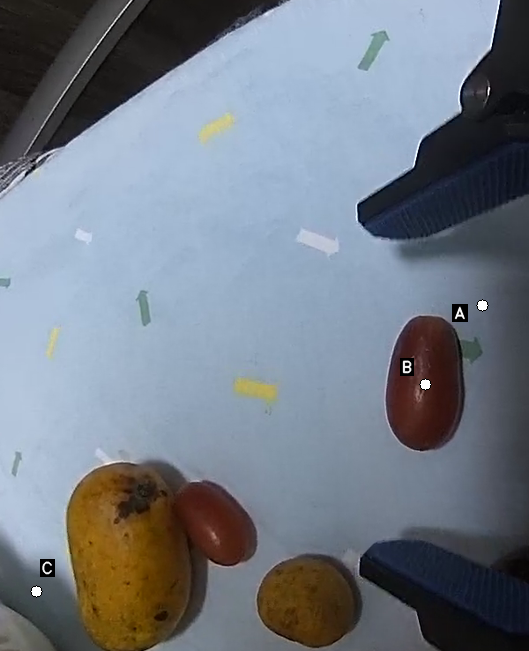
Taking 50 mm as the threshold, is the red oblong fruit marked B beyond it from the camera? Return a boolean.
true
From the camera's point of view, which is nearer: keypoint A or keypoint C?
keypoint A
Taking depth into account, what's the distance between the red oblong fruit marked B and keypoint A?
27 mm
